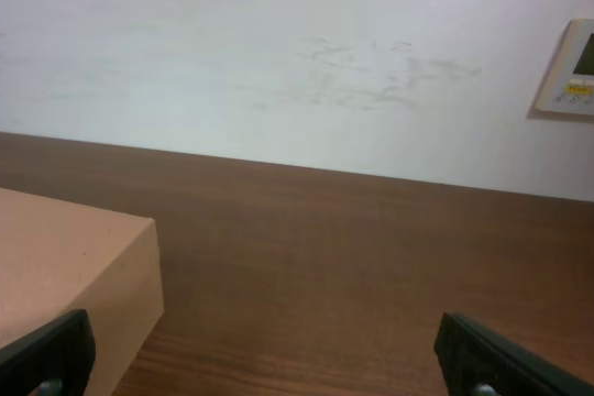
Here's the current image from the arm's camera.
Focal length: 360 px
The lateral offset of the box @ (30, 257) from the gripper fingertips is 14.7 centimetres to the left.
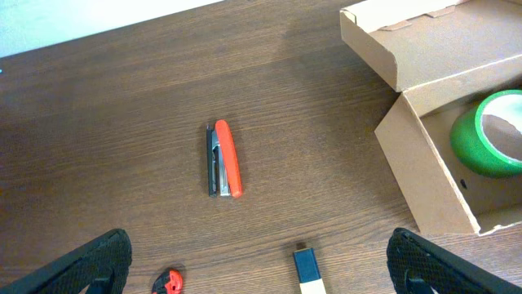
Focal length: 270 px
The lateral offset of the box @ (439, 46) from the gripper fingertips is 19.8 centimetres to the right.
